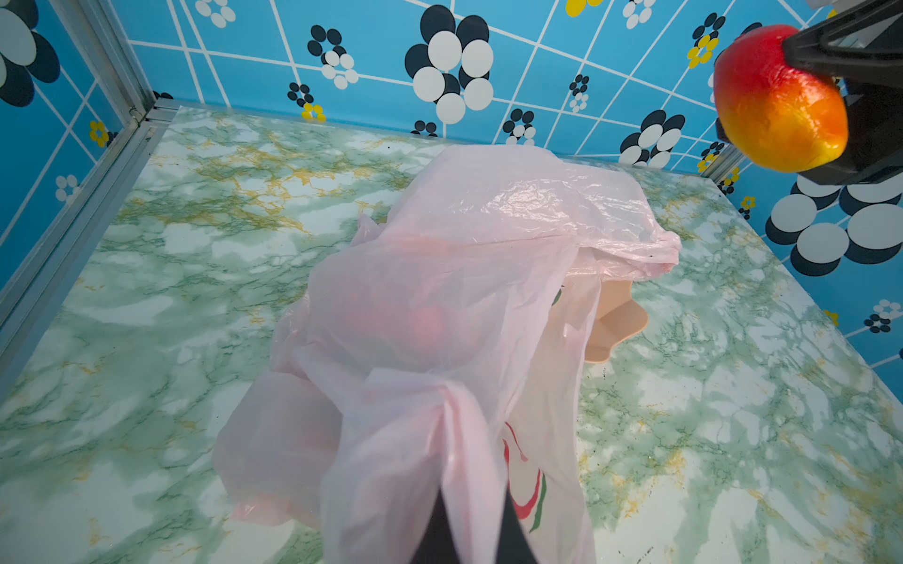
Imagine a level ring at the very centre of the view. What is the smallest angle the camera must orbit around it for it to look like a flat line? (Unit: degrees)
54
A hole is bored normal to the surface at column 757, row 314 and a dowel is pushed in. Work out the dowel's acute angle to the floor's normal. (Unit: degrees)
0
